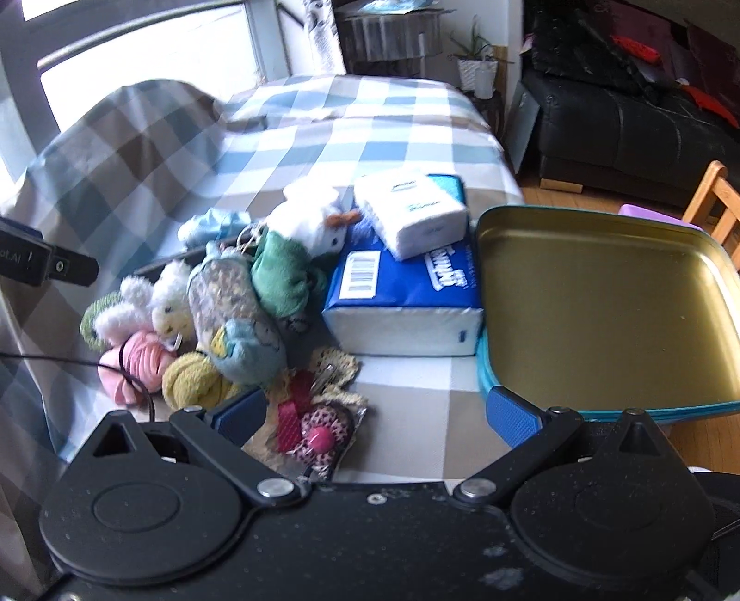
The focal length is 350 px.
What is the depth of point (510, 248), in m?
0.30
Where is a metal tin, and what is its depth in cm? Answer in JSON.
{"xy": [607, 314], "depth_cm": 24.4}
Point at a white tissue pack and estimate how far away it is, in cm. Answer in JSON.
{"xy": [415, 217], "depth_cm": 20.1}
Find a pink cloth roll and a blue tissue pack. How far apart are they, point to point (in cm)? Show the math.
Pink cloth roll: pixel (147, 359), depth ≈ 21.6 cm
Blue tissue pack: pixel (420, 305), depth ≈ 20.0 cm
Gap across the image ≈ 20.3 cm
Depth gap = 21.6 − 20.0 = 1.6 cm
Total distance = √(gap across the image² + depth gap²) = √(20.3² + 1.6²) = 20.4 cm
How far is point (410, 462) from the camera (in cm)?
19.6
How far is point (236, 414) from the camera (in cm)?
9.8
